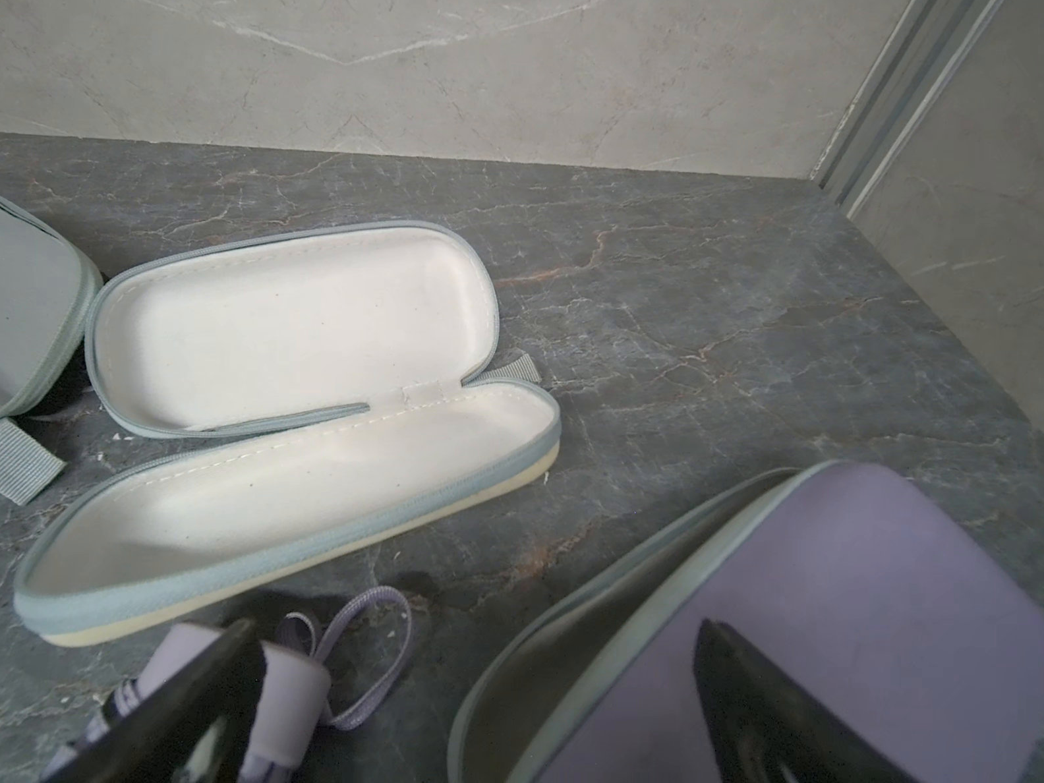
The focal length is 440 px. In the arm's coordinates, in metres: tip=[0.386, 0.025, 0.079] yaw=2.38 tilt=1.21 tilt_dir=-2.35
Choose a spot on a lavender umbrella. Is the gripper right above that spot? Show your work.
Lavender umbrella: at (289, 685)
Spot straight below the gripper: (479, 705)
Gap right in the picture ≈ -0.054 m
Gap up in the picture ≈ -0.002 m
Picture right, in the arm's axes = (cos(yaw), sin(yaw)) = (cos(2.38), sin(2.38)) = (-0.724, 0.690)
Picture up, in the arm's axes = (-sin(yaw), cos(yaw)) = (-0.690, -0.724)
Move = gap right * picture right + gap up * picture up = -0.054 * (-0.724, 0.690) + (-0.002) * (-0.690, -0.724) = (0.040, -0.036) m
Target = tip + move = (0.386, 0.025) + (0.040, -0.036) = (0.426, -0.011) m
Distance to move = sqrt(0.040^2 + (-0.036)^2) = 0.054 m
Lined up (within 0.02 m)? 0.054 >= 0.02, so no
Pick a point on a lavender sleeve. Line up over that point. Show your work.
Lavender sleeve: at (838, 608)
Spot straight below the gripper: (479, 705)
Gap right in the picture ≈ 0.096 m
Gap up in the picture ≈ 0.014 m
Picture right, in the arm's axes = (cos(yaw), sin(yaw)) = (cos(2.38), sin(2.38)) = (-0.724, 0.690)
Picture up, in the arm's axes = (-sin(yaw), cos(yaw)) = (-0.690, -0.724)
Move = gap right * picture right + gap up * picture up = 0.096 * (-0.724, 0.690) + 0.014 * (-0.690, -0.724) = (-0.079, 0.056) m
Target = tip + move = (0.386, 0.025) + (-0.079, 0.056) = (0.307, 0.081) m
Distance to move = sqrt((-0.079)^2 + 0.056^2) = 0.097 m
Lined up before moving (within 0.02 m)? 0.097 >= 0.02, so no
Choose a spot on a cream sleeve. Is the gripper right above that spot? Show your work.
Cream sleeve: at (289, 347)
Spot straight below the gripper: (479, 705)
Gap right in the picture ≈ -0.088 m
Gap up in the picture ≈ 0.116 m
Picture right, in the arm's axes = (cos(yaw), sin(yaw)) = (cos(2.38), sin(2.38)) = (-0.724, 0.690)
Picture up, in the arm's axes = (-sin(yaw), cos(yaw)) = (-0.690, -0.724)
Move = gap right * picture right + gap up * picture up = -0.088 * (-0.724, 0.690) + 0.116 * (-0.690, -0.724) = (-0.016, -0.145) m
Target = tip + move = (0.386, 0.025) + (-0.016, -0.145) = (0.370, -0.120) m
Distance to move = sqrt((-0.016)^2 + (-0.145)^2) = 0.146 m
Lined up (within 0.02 m)? 0.146 >= 0.02, so no
